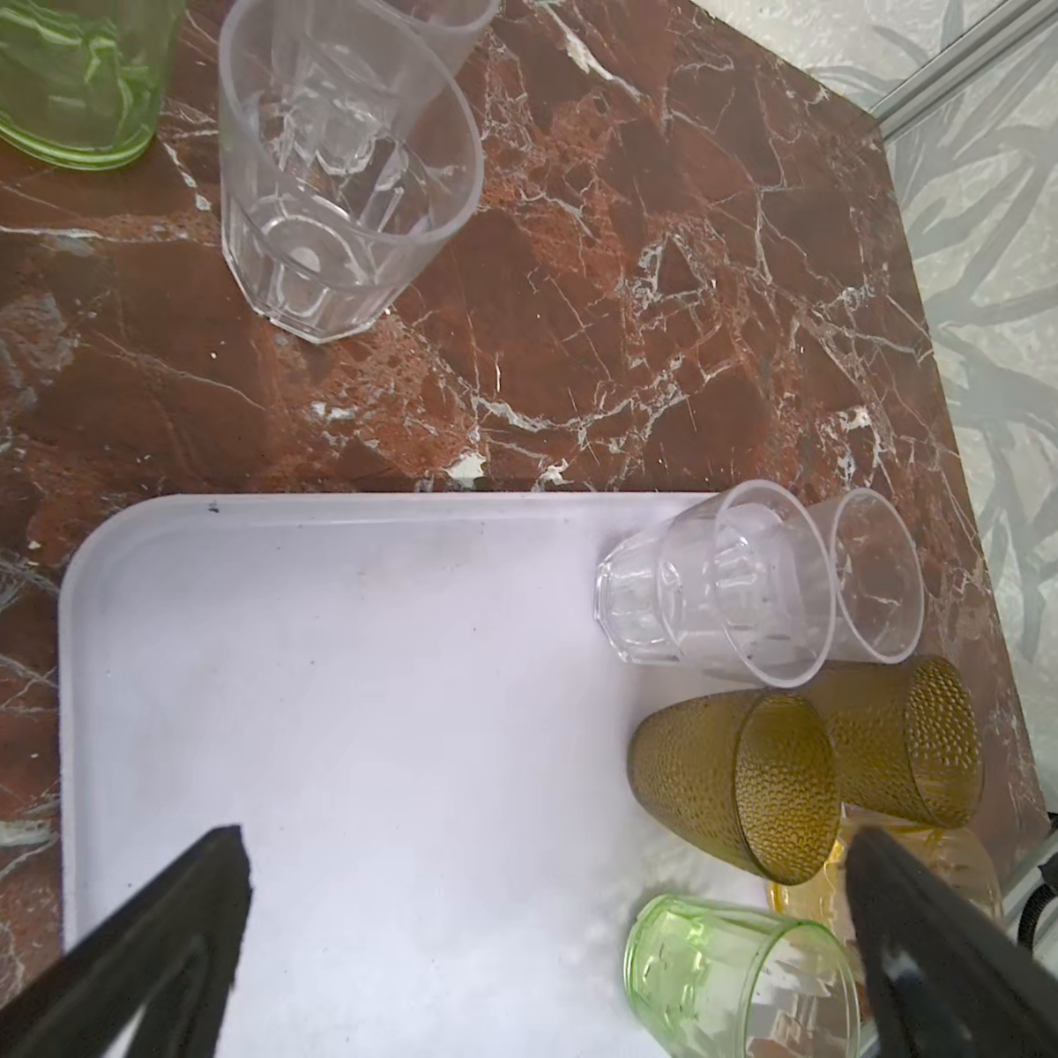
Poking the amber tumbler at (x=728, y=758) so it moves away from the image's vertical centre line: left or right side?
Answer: Left
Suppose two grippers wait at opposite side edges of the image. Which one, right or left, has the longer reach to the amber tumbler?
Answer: Left
